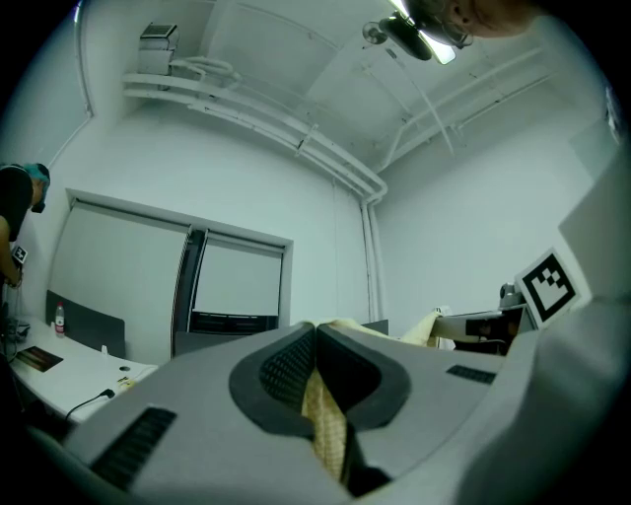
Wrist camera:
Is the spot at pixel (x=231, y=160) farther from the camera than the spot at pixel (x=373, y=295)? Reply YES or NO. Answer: NO
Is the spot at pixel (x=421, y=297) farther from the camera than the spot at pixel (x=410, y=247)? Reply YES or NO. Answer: NO
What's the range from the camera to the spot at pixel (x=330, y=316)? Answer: I'd estimate 4.4 feet.
